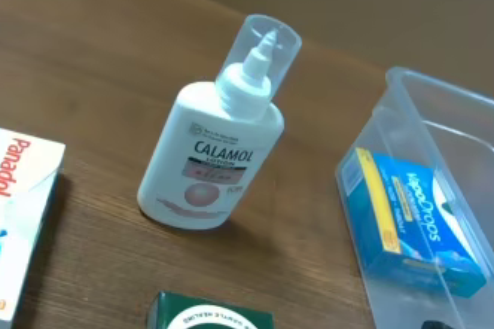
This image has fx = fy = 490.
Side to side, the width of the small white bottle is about 0.060 metres.
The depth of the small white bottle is 0.251 metres.
